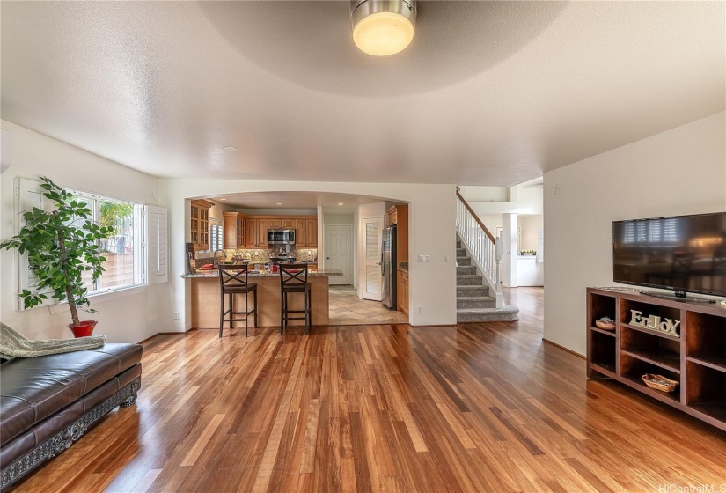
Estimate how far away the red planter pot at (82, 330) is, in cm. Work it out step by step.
Opposite edges: (67, 326), (97, 322)
True span ≈ 29.9 cm
Span in pixels = √((97 - 67)² + (326 - 322)²) = 30 px
Focal length ≈ 310 px
Distance = focal length · true span / span in pixels = 310 · 29.9 / 30 = 309.0 cm
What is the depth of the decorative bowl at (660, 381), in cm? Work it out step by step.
Opposite edges: (641, 377), (677, 387)
True span ≈ 30.4 cm
Span in pixels = √((677 - 641)² + (387 - 377)²) = 37 px
Distance = focal length · true span / span in pixels = 310 · 30.4 / 37 = 254.7 cm
